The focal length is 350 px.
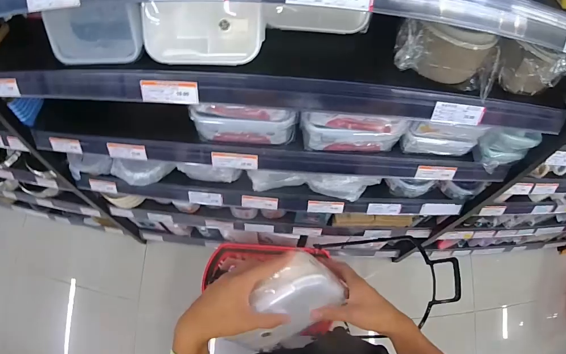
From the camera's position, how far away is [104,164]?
876 millimetres

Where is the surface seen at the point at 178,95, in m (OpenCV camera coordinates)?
(-0.164, -0.123, 0.516)

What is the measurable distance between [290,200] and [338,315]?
1.634ft

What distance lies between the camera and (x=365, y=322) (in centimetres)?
45.7

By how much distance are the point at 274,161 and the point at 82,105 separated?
0.58m

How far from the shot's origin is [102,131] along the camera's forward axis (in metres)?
0.89

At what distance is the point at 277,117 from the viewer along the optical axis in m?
0.62

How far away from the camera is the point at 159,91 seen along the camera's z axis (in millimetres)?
515

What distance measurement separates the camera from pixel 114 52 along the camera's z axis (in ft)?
1.62

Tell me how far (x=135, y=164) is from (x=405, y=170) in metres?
0.67

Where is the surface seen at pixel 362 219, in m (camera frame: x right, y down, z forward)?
(0.251, 0.139, 1.095)

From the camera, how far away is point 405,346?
443 millimetres

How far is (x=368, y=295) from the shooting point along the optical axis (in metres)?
0.48

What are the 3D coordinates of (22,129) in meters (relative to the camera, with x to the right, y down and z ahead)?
(-0.677, -0.096, 0.713)

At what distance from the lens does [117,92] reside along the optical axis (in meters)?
0.52
